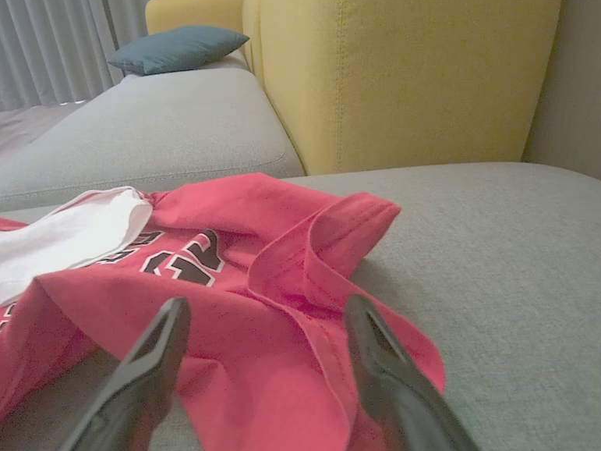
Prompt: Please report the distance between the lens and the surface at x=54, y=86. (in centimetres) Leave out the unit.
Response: 329.3

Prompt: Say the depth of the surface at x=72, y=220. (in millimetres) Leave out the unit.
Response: 296

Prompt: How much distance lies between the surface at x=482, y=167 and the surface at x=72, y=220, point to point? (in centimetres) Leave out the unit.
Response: 42.7

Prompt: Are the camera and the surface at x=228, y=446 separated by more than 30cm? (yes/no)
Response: no

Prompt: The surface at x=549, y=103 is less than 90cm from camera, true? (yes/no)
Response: yes

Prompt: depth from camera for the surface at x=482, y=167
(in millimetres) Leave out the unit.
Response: 465

